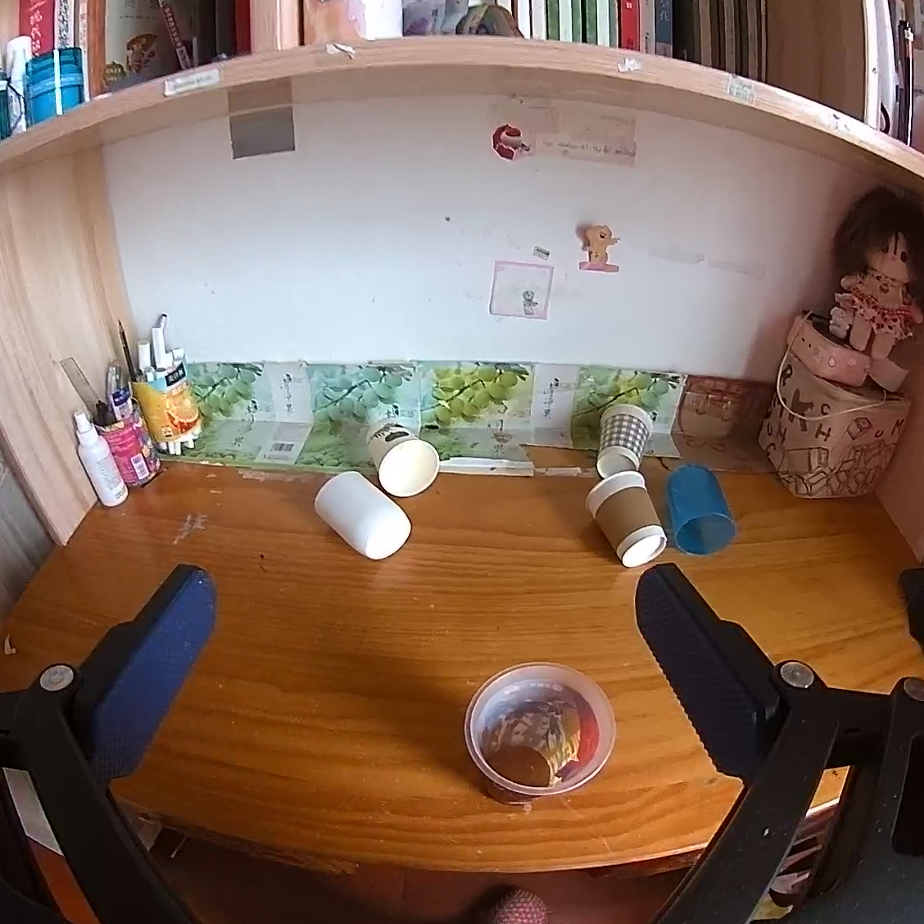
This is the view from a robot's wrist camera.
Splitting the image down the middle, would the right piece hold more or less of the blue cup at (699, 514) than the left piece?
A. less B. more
B. more
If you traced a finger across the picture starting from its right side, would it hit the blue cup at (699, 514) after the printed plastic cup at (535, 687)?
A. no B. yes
A. no
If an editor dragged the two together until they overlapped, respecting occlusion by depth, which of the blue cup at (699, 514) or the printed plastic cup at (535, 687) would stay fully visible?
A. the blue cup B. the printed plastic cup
B. the printed plastic cup
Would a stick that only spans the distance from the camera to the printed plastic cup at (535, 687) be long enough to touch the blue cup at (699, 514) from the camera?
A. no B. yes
A. no
